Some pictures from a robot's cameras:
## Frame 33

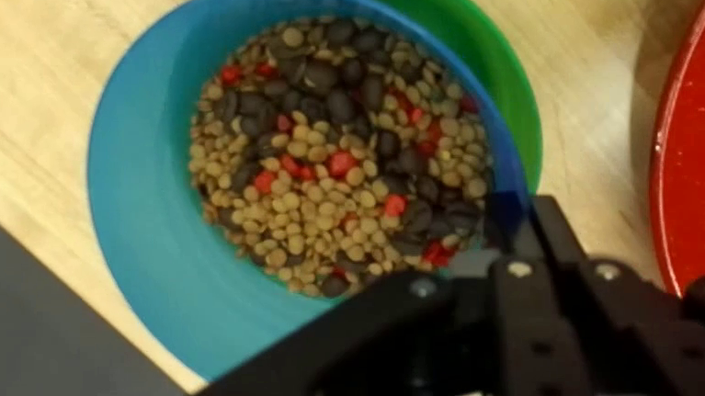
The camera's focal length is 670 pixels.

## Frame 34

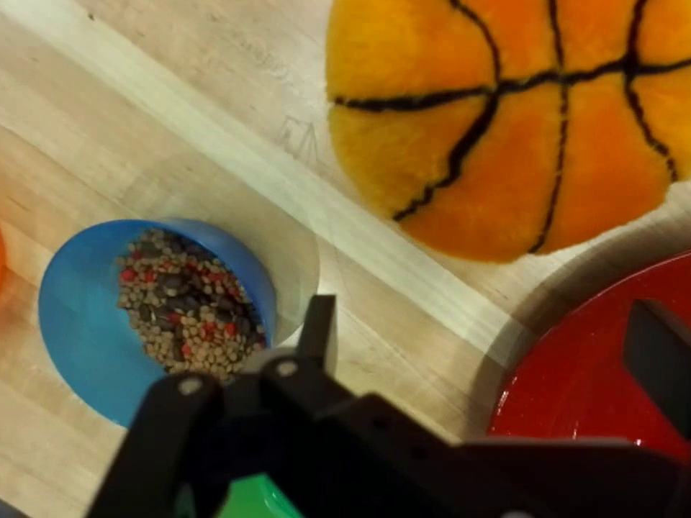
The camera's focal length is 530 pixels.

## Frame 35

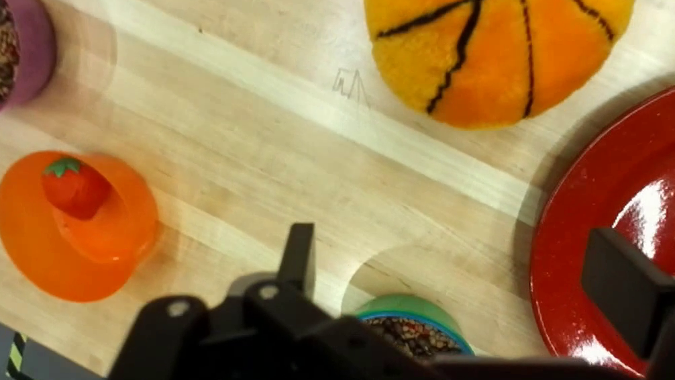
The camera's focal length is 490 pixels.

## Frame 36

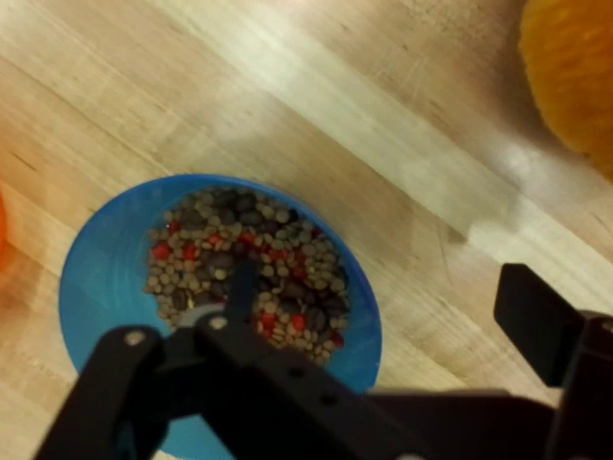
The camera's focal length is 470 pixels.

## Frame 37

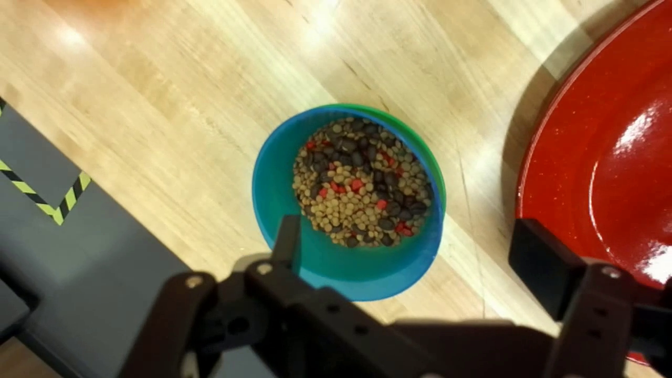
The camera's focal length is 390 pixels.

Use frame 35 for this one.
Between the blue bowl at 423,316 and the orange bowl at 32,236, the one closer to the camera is the blue bowl.
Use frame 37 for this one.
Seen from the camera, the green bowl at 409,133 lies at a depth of 239 millimetres.
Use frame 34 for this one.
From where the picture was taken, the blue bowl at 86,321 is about 303 millimetres away.
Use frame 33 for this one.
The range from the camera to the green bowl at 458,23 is 202 millimetres.
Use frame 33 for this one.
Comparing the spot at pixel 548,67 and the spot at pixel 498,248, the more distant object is the spot at pixel 548,67.
